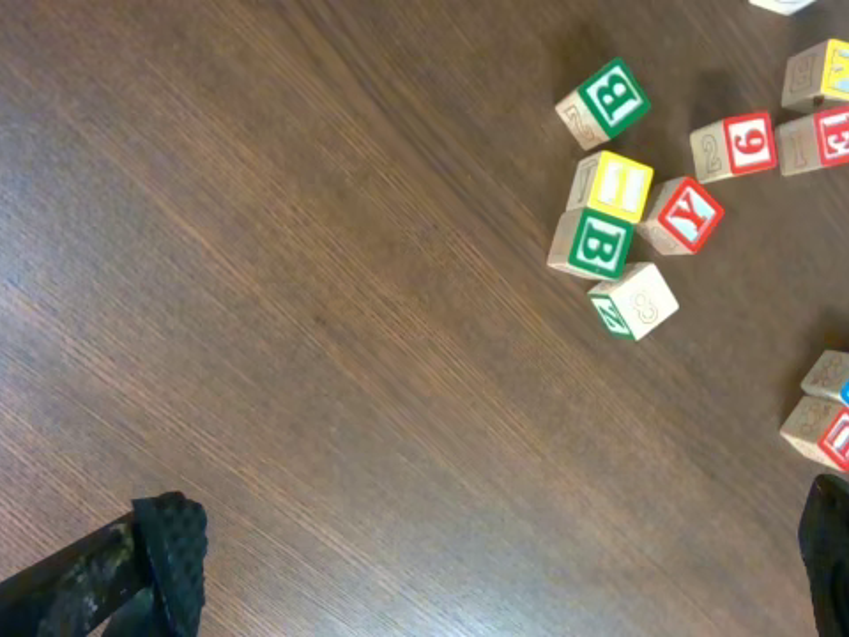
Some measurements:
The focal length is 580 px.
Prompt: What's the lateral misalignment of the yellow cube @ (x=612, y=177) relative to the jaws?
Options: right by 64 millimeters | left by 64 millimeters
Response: right by 64 millimeters

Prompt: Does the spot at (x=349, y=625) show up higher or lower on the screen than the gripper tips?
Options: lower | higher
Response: lower

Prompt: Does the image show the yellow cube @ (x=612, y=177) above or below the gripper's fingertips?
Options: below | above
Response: above

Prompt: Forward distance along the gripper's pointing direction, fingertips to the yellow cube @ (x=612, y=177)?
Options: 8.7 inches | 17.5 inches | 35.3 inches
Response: 8.7 inches

